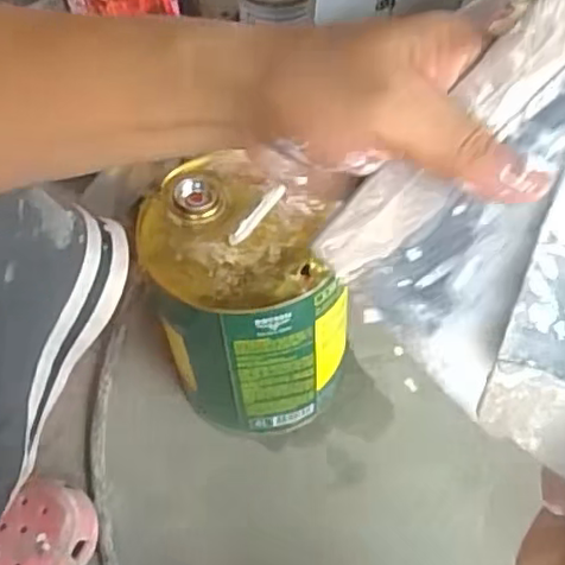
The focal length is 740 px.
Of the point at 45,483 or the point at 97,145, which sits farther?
the point at 45,483

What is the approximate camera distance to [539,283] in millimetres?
236

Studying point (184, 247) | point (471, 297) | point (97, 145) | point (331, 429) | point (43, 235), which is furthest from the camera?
point (331, 429)

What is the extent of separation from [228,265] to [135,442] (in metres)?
0.24

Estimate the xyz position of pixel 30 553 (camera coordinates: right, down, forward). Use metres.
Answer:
(-0.202, 0.217, 0.596)

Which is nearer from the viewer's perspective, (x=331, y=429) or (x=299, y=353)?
(x=299, y=353)

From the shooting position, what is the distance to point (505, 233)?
0.847 feet

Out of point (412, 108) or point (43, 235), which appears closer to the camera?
point (412, 108)

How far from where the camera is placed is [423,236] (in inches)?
10.25

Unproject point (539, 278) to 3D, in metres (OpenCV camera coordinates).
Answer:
(0.082, -0.001, 0.236)

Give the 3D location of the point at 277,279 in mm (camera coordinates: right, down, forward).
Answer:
(-4, -2, 545)

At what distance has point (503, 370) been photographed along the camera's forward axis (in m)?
0.23

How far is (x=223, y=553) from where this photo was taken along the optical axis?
64.4cm

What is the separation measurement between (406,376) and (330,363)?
0.12 meters

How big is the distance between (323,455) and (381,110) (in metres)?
0.50

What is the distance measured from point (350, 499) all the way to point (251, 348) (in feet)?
0.60

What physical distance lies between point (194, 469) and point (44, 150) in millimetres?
446

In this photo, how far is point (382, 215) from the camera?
25.8 centimetres

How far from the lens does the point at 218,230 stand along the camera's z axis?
1.863ft

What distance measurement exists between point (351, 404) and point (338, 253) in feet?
1.58

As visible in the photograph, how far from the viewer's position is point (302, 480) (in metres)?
0.67

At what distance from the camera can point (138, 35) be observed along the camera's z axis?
26.7 centimetres

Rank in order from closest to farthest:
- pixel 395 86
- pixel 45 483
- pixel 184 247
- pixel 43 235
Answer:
pixel 395 86 → pixel 43 235 → pixel 184 247 → pixel 45 483
